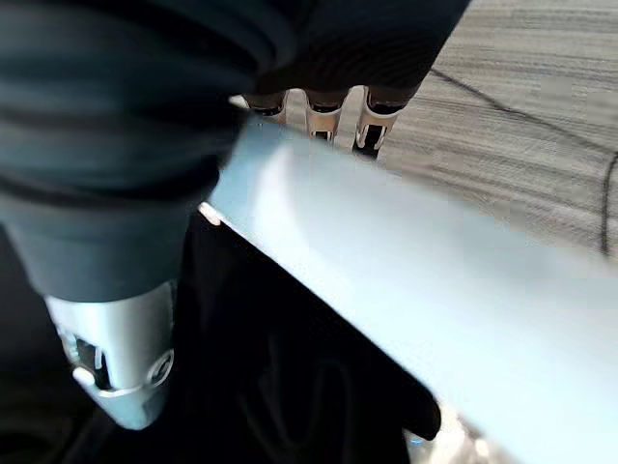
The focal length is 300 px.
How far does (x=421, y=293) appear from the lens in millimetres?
60

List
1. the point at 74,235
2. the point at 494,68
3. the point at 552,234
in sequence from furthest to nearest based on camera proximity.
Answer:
1. the point at 494,68
2. the point at 552,234
3. the point at 74,235

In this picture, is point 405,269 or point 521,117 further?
point 521,117

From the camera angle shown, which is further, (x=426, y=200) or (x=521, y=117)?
(x=521, y=117)

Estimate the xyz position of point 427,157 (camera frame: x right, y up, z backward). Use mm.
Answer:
(256, 172, -591)

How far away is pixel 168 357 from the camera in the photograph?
0.085 m

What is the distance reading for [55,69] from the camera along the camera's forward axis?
41 mm

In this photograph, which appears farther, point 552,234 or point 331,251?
point 552,234

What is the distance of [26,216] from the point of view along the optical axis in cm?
5.1

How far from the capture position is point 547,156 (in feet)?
1.694

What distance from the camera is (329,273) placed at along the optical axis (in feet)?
0.222

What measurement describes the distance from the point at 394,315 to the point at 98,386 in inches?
2.86

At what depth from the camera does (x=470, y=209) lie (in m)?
0.067

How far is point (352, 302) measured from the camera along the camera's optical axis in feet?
0.215

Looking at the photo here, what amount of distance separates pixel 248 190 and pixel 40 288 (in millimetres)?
48

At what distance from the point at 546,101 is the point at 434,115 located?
0.601ft

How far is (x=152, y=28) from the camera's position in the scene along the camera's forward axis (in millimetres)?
43

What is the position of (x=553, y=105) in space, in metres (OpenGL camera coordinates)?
(0.456, 0.247, -0.536)

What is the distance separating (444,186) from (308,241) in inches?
22.63

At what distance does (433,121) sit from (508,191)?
199 millimetres

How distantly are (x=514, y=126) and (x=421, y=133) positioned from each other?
154 millimetres

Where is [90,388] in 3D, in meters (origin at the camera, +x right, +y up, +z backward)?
(-0.050, -0.035, -0.075)

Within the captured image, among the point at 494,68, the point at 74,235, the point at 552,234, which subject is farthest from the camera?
the point at 494,68
